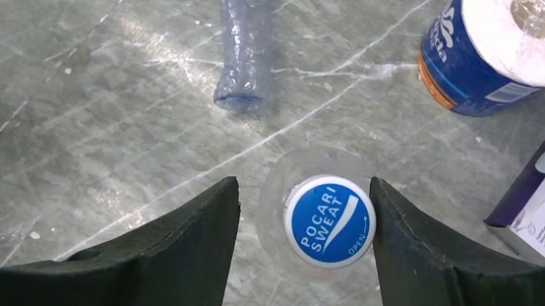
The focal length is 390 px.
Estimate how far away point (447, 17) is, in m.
0.28
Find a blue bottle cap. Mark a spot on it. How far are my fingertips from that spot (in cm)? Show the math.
Where the fingertips would meet: pixel (302, 187), depth ~ 14.9 cm
Blue bottle cap: pixel (330, 211), depth ~ 12.7 cm
Forward = object depth - fingertip depth = 12.7 - 14.9 = -2.2 cm
Right of the fingertips ~ 1.0 cm
Down from the fingertips ~ 0.5 cm
Total distance = sqrt(forward**2 + right**2 + down**2) = sqrt((-2.2)**2 + 1.0**2 + 0.5**2) = 2.5 cm
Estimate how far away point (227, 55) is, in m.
0.34
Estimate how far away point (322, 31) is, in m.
0.35
